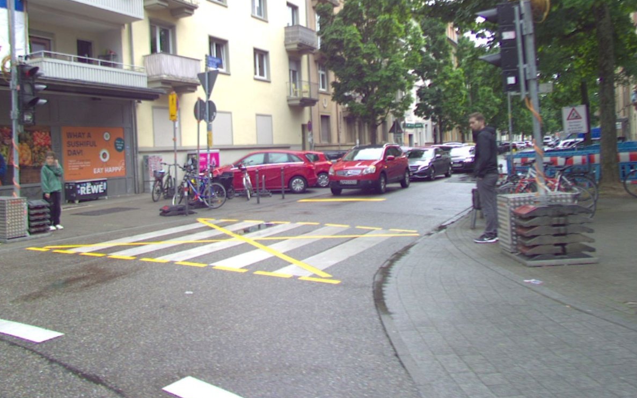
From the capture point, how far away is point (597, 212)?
21.6ft

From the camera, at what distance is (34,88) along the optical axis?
9.69 meters

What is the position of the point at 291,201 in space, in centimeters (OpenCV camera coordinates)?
(-89, 8, 1695)

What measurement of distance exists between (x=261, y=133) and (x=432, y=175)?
31.3ft

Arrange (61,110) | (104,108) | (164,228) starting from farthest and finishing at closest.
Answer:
1. (104,108)
2. (61,110)
3. (164,228)

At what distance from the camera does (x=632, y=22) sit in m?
15.1

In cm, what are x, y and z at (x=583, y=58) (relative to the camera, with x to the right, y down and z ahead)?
(1629, -849, 3447)

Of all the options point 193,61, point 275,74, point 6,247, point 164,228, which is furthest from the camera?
point 275,74

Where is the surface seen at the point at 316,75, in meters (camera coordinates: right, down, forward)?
(-0.18, -7.77, 34.44)

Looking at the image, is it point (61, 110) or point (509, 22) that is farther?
point (61, 110)

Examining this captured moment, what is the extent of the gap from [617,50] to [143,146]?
1573 centimetres

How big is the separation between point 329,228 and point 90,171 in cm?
1072

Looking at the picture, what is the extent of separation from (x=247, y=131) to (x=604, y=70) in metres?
16.7

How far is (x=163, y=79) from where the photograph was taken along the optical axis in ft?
64.5

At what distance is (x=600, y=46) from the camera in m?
16.1

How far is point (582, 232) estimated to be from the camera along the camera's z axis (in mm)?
6655

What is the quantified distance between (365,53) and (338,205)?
46.8 ft

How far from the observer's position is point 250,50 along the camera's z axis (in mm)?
27087

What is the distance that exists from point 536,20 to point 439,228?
4.53 metres

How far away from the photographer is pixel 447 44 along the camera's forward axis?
43536 mm

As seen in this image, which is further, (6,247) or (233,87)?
(233,87)

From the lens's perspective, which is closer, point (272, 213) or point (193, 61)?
point (272, 213)

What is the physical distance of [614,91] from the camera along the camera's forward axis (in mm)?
14304
